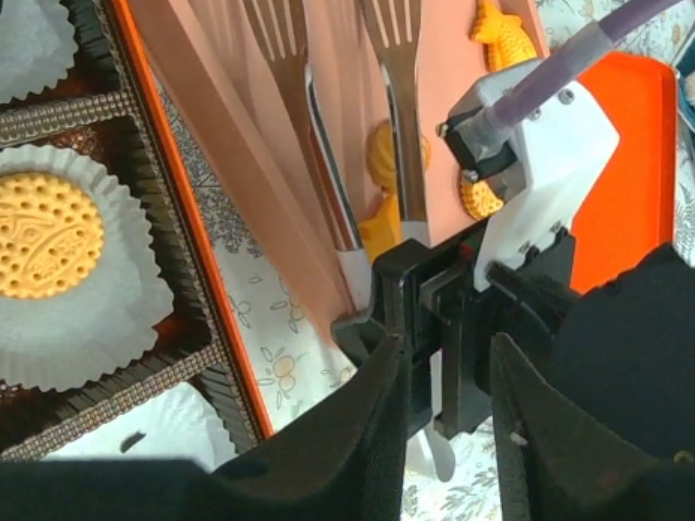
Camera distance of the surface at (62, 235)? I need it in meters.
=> 0.27 m
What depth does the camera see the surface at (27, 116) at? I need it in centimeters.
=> 23 cm
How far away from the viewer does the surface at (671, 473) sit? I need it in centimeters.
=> 4 cm
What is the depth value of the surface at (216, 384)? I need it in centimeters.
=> 29 cm
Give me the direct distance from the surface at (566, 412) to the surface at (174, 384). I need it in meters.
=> 0.21 m
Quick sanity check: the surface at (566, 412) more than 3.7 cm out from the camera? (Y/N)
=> Y
